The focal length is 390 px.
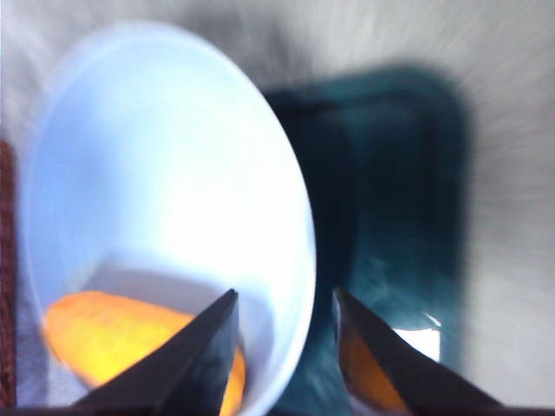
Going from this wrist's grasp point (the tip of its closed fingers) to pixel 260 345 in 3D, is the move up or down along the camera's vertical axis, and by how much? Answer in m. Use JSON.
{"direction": "down", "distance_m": 0.037}

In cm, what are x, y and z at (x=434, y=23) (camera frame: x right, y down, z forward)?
(5.9, -7.2, 15.4)

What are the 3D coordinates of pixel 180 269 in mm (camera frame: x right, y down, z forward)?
(-58, 35, 219)

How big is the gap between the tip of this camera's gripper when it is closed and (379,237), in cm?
6.1

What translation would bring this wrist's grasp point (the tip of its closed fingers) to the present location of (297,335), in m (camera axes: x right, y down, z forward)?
(0.004, 0.023, 0.037)

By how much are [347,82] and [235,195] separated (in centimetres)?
7.6

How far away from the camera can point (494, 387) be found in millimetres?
149

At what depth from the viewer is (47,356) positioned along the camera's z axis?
0.291m

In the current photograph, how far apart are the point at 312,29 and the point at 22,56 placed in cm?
25.0

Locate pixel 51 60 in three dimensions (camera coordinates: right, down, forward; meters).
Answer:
(-0.167, -0.106, 0.282)

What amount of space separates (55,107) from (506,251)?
240 millimetres

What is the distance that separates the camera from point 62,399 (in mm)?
284

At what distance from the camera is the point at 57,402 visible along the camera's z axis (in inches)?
11.31

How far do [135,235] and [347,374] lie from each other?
0.173 metres

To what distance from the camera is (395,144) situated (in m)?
0.162

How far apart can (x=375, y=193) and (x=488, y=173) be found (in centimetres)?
4.3

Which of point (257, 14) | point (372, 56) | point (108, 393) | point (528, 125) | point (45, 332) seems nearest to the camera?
point (108, 393)

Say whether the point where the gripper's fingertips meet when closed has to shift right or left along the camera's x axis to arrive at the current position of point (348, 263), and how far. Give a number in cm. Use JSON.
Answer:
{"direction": "right", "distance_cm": 2.7}

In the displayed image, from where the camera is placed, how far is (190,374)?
7.7 centimetres

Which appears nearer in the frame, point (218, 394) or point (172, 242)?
point (218, 394)

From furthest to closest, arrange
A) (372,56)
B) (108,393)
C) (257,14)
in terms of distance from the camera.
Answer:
(257,14) > (372,56) > (108,393)

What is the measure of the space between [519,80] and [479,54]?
17mm

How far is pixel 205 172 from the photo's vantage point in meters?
0.206

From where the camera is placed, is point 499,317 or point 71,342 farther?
point 71,342

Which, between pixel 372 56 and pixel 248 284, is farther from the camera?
pixel 248 284

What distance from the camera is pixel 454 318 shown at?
0.501ft

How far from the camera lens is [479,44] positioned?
147mm
